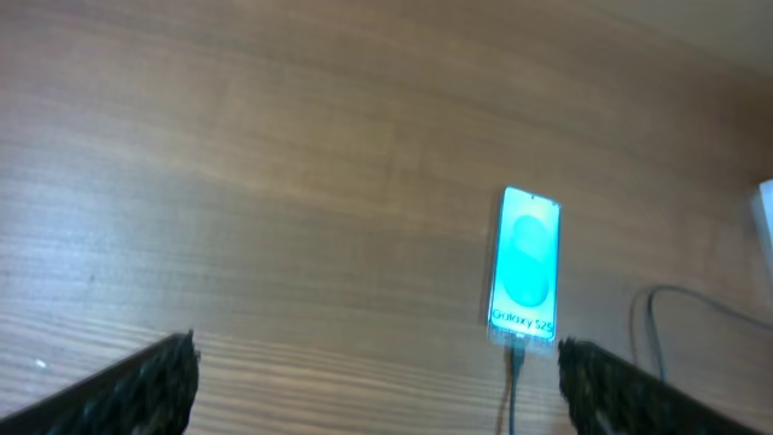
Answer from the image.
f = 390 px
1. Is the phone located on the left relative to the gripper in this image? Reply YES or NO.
NO.
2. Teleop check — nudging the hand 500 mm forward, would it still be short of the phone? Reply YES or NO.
NO.
